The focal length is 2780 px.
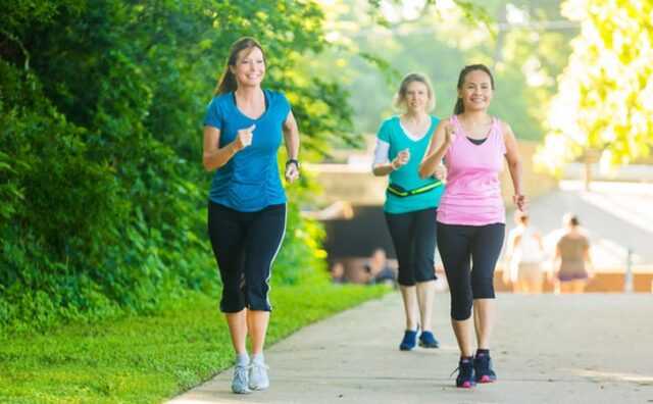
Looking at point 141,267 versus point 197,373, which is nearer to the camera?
point 197,373

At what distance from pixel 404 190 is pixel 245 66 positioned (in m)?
4.47

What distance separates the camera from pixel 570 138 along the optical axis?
52.5 metres

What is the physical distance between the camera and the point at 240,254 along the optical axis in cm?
1556

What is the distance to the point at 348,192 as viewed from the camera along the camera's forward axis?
7525cm

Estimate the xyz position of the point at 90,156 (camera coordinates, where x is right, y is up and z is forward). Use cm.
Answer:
(-210, 40, 2469)

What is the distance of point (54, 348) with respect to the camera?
1841 cm

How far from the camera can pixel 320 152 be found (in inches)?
1217

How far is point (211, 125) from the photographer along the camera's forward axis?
1523cm

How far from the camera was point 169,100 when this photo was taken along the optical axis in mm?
26874

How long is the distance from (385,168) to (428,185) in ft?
2.28

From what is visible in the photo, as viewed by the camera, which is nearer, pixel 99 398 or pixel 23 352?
pixel 99 398

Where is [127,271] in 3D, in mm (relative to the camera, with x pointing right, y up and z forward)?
(-1754, -615, 24439)

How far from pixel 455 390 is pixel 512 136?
5.24 ft

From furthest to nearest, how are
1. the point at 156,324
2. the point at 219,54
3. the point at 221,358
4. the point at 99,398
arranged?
the point at 219,54 > the point at 156,324 > the point at 221,358 > the point at 99,398

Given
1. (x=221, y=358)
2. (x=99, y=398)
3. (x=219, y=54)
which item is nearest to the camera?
(x=99, y=398)

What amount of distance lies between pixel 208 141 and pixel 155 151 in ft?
32.6

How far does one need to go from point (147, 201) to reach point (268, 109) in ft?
34.0

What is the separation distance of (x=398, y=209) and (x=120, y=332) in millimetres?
2490

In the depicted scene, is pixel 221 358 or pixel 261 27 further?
pixel 261 27

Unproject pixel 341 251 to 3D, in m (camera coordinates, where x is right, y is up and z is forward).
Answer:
(0.41, -1.37, 77.21)

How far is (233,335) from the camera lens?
15753 mm

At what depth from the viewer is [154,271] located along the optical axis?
25.1 m
